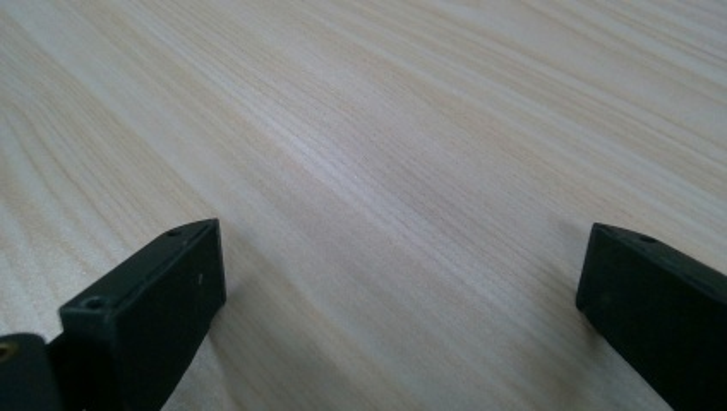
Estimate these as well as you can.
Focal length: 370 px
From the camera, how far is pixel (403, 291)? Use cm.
It's 9.8 cm away.
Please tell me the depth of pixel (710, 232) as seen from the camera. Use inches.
Roughly 4.2 in.
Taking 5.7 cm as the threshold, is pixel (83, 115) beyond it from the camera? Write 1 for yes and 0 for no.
1
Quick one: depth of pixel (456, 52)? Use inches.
5.5 in from the camera.
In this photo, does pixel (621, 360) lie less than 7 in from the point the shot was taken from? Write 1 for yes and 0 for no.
1
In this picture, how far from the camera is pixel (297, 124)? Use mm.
It's roughly 124 mm from the lens.
